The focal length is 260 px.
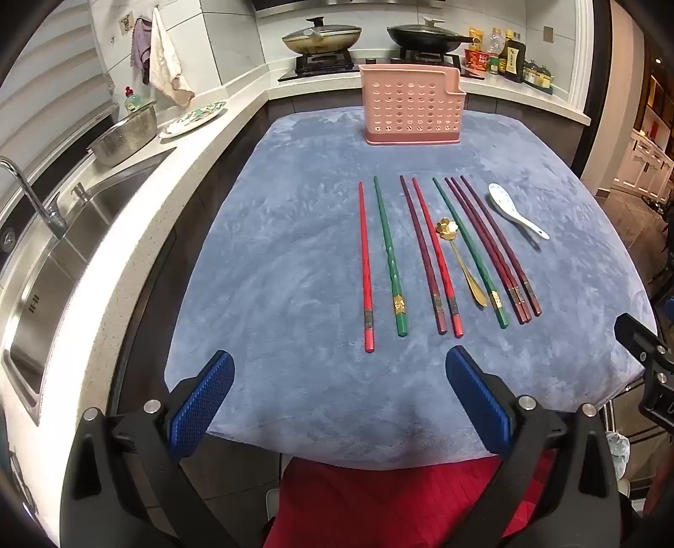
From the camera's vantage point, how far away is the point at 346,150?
1.390 ft

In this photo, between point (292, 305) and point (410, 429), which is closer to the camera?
point (410, 429)

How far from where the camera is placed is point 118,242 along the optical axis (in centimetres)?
25.6

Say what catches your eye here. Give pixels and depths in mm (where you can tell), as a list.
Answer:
- pink perforated utensil holder (410, 107): 363 mm
- gold flower spoon (461, 261): 261 mm
- steel sink (55, 261)
- red cushion (379, 501)
- white ceramic spoon (516, 215): 279 mm
- blue cloth (294, 252): 295 mm

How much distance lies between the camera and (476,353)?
0.20 m

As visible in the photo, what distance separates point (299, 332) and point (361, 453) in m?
0.12

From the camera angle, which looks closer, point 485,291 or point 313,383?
point 313,383

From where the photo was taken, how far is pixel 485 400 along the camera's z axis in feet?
0.23

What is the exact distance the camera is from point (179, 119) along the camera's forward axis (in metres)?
0.56

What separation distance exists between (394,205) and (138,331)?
359mm

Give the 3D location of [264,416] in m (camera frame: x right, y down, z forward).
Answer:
(-0.063, 0.124, 0.194)

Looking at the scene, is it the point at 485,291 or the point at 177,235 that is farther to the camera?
the point at 177,235

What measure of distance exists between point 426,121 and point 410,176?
13.5 centimetres

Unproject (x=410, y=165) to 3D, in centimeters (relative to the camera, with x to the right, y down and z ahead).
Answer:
(11.6, -17.2, 37.7)

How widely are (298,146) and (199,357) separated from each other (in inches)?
15.89

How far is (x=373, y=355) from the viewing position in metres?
0.22

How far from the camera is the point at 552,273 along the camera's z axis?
233 millimetres

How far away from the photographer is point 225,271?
0.959 feet
